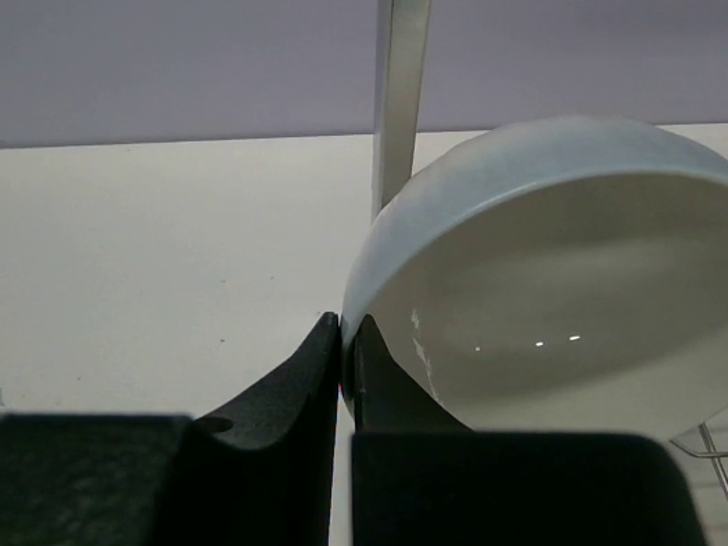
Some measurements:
The camera is separated from the spot at <716, 409> by 157 mm.
The actual distance between the spot at <465, 327> and the spot at <194, 275> is close to 167 mm.
The camera depth at the spot at <151, 160> is 336 mm.
